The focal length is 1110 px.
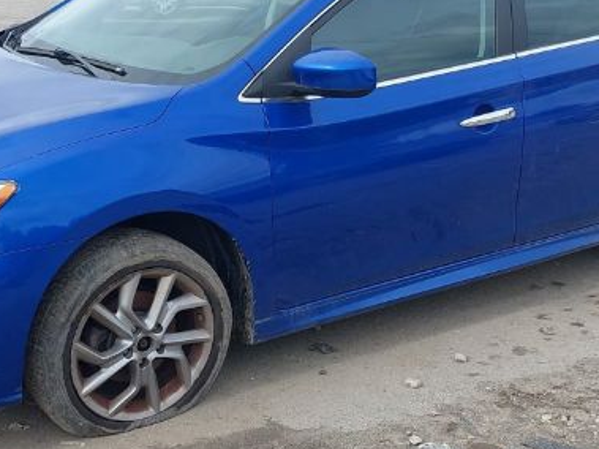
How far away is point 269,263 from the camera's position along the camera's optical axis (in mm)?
3923

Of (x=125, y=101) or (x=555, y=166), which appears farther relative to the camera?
(x=555, y=166)

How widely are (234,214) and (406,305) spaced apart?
57.2 inches

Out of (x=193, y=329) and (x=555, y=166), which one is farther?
(x=555, y=166)

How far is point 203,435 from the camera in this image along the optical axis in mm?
3757

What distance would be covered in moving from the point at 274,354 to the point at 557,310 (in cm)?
138

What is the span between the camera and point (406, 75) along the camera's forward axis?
4.26 metres

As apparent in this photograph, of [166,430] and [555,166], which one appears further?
[555,166]

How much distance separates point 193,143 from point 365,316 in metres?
1.48

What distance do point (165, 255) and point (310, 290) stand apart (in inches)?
25.9

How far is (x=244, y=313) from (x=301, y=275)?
248 millimetres

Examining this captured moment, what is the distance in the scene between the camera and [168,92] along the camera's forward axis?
12.5 feet

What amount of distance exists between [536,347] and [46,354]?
2070 millimetres

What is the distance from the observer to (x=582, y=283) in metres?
5.36

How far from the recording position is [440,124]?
14.0 ft

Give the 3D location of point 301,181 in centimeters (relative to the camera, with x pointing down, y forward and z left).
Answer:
(-15, 391, 0)

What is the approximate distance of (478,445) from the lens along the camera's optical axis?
3.73 meters

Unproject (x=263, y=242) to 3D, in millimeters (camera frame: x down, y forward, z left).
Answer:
(63, 3875, 127)

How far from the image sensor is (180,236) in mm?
3842

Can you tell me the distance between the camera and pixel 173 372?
388 centimetres

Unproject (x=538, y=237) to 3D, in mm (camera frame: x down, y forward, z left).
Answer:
(58, 4860, -1036)
